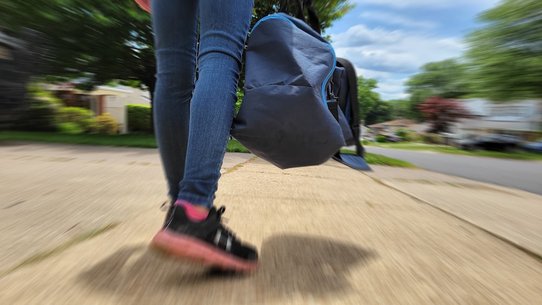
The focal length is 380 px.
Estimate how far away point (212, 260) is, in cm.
80.3
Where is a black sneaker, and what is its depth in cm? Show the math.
Location: (205, 241)
Edges: (163, 226), (257, 260)
Size in pixels = sqrt((257 - 163)^2 + (260 - 226)^2) = 100 px
Real size: about 21.4 cm
Depth = focal length * real size / size in pixels = 380 * 21.4 / 100 = 81.3 cm
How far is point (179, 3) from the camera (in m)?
0.977
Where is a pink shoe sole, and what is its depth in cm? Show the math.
Location: (199, 252)
Edges: (152, 238), (254, 270)
Size in pixels = sqrt((254 - 152)^2 + (270 - 238)^2) = 107 px
Real size: about 22.3 cm
Depth = focal length * real size / size in pixels = 380 * 22.3 / 107 = 79.2 cm
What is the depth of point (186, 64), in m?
1.007
